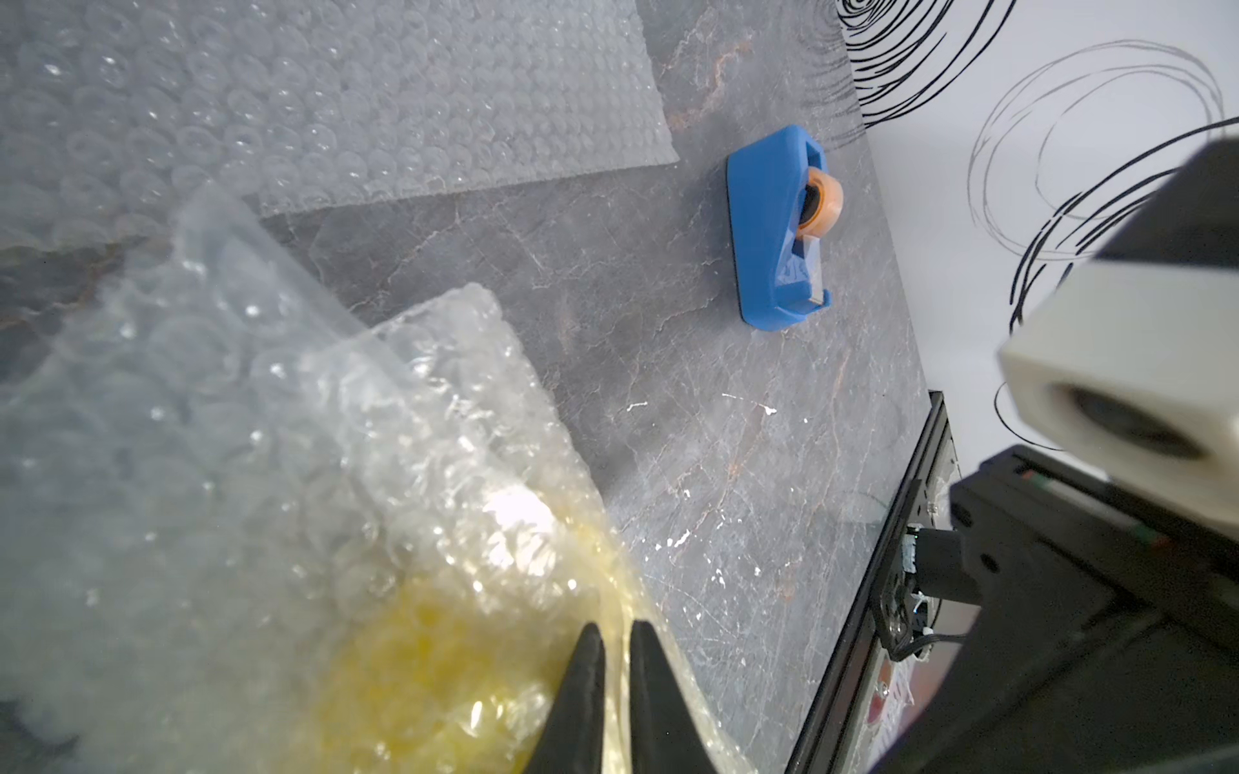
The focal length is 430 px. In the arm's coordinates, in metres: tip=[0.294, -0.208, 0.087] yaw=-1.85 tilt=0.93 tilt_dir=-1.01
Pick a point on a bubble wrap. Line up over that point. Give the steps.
Bubble wrap: at (320, 103)
Spot straight below the gripper: (463, 572)
Offset right in the picture ≈ -0.057 m
Offset up in the picture ≈ 0.144 m
Picture right, in the arm's axes = (cos(yaw), sin(yaw)) = (cos(-1.85), sin(-1.85)) = (-0.276, -0.961)
Picture up, in the arm's axes = (-sin(yaw), cos(yaw)) = (0.961, -0.276)
Move = offset right × picture right + offset up × picture up = -0.057 × (-0.276, -0.961) + 0.144 × (0.961, -0.276) = (0.154, 0.015) m
Target = tip + move = (0.294, -0.208) + (0.154, 0.015) = (0.448, -0.193) m
Length of the move = √(0.154² + 0.015²) = 0.155 m
Lined up already (within 0.02 m)? 0.155 ≥ 0.02, so no
